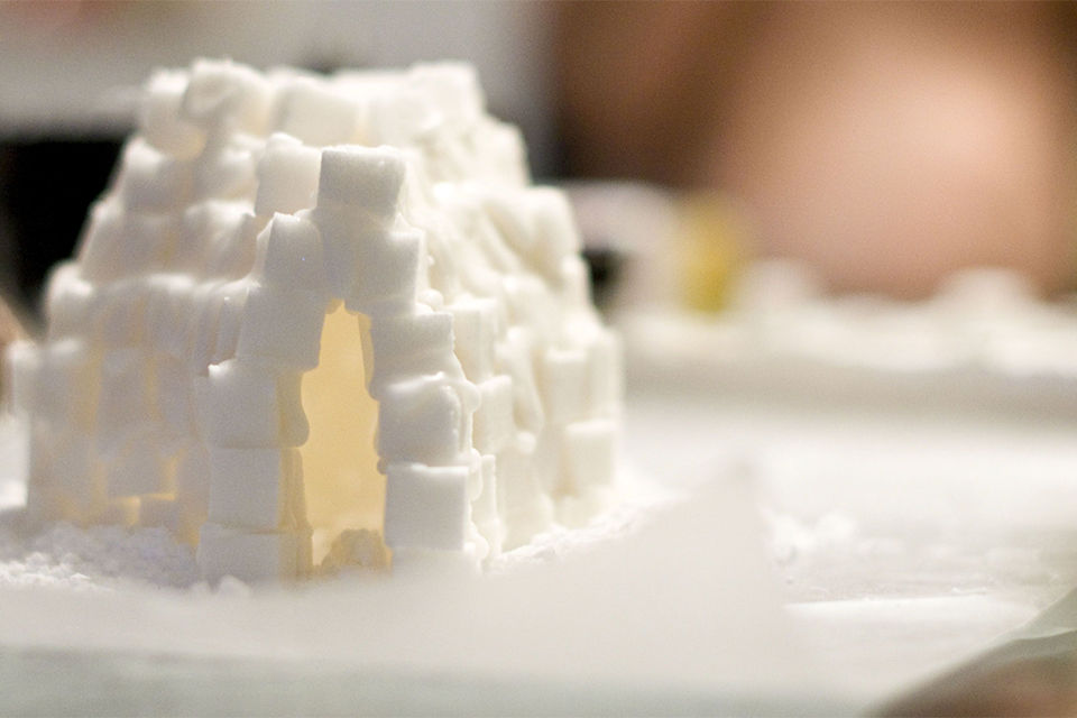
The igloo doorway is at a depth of 0.309 m.
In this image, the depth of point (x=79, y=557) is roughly 0.287 m.
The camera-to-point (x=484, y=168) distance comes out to 0.319 m.
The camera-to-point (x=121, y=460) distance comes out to 0.298 m.
